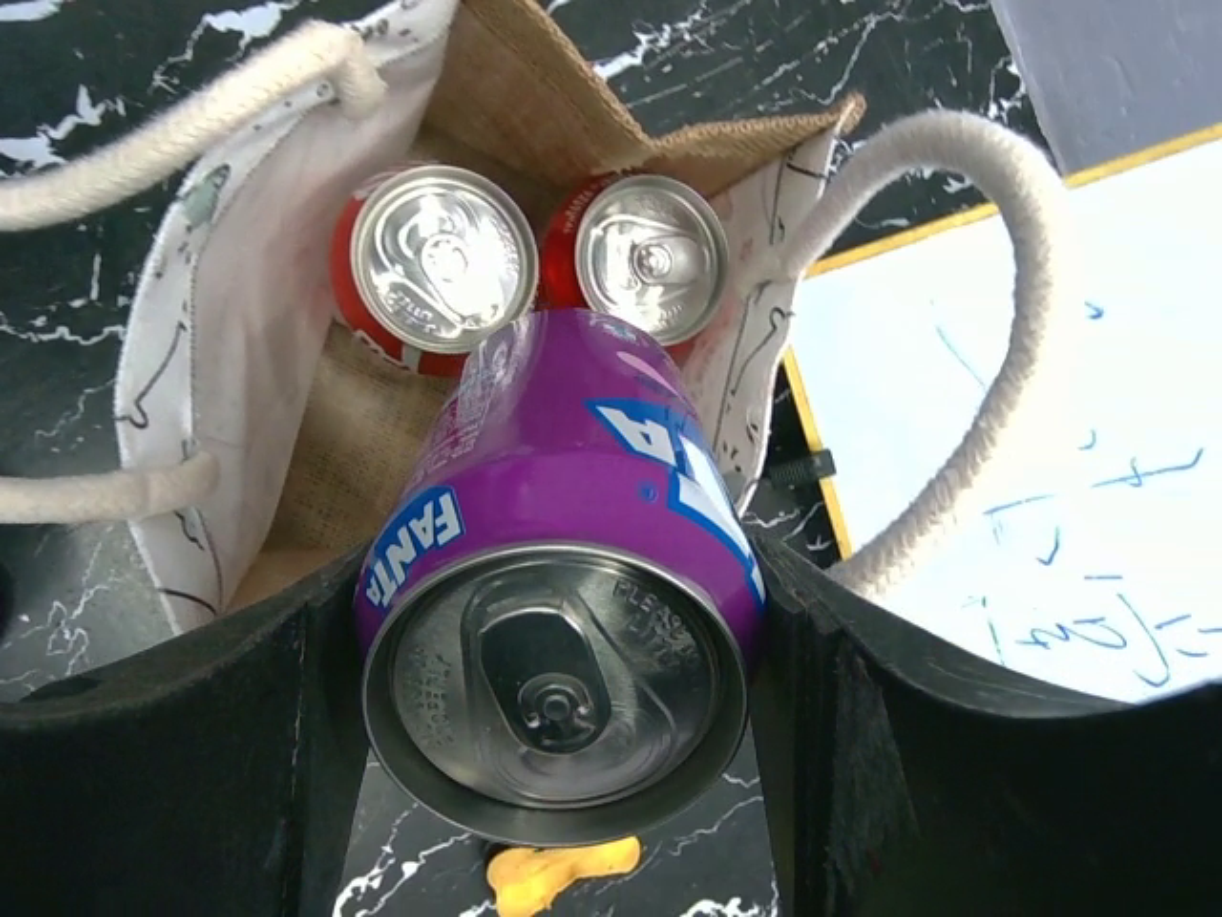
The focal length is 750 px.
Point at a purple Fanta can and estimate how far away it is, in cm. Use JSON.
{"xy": [562, 587], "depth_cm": 9.8}
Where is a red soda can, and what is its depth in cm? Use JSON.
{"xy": [434, 258], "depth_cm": 21.7}
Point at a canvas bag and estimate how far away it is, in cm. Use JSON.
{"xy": [270, 440], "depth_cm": 27.9}
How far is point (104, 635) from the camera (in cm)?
29.6
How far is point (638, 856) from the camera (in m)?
0.369
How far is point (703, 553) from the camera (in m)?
0.102
